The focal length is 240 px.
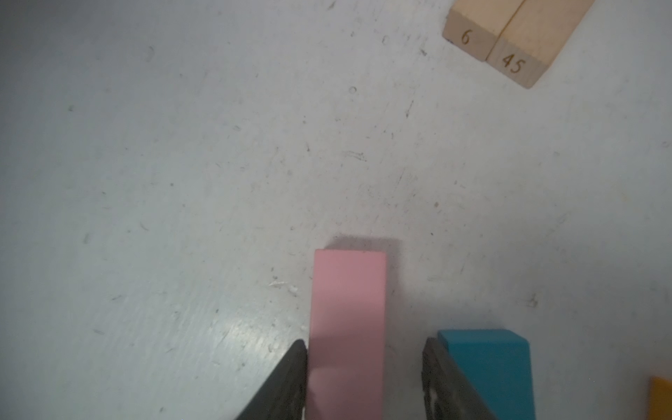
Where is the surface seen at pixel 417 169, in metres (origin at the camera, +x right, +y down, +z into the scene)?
(0.031, -0.021, 0.108)

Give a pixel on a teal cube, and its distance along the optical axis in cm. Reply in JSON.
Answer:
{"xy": [491, 363], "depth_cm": 8.5}

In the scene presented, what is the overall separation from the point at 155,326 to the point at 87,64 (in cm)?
13.5

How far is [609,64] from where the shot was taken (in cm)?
11.0

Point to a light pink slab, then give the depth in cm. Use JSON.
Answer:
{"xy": [349, 309], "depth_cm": 8.5}

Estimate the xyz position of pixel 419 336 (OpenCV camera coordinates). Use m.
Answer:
(0.029, 0.047, 0.099)

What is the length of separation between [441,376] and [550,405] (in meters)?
0.061

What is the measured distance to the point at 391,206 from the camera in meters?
0.107

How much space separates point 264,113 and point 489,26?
0.352 ft

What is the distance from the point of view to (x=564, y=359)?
0.312 ft

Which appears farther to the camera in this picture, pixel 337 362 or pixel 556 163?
pixel 556 163

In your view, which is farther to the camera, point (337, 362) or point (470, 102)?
point (470, 102)

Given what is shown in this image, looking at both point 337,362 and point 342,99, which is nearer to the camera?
point 337,362

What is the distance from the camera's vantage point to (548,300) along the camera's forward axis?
0.098 metres

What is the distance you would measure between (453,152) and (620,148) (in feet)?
0.239

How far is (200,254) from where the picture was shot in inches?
4.28

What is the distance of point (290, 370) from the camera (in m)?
0.073

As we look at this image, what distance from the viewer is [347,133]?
11.2 centimetres

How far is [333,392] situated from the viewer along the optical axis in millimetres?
81
